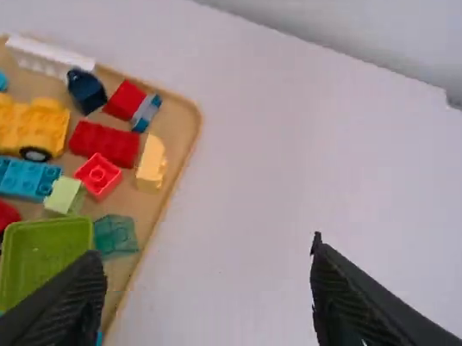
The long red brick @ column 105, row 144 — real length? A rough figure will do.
3 inches

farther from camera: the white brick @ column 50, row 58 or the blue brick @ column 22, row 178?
the white brick

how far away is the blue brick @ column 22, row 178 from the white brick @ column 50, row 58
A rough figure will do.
5 inches

